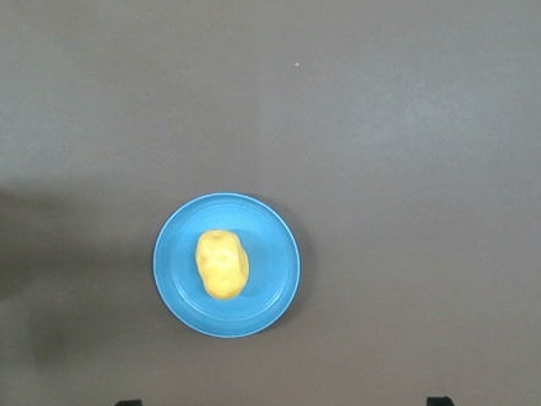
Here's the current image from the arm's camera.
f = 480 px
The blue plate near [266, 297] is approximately 195 mm in width.
